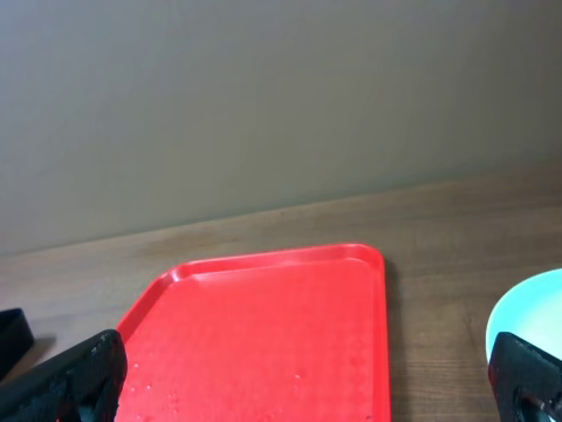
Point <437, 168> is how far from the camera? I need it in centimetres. Depth: 58.0 cm.
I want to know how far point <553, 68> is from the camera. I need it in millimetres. Depth: 494 mm.
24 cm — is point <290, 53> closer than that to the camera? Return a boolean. False
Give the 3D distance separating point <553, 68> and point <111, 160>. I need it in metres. approx 0.693 m
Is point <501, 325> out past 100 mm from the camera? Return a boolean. True
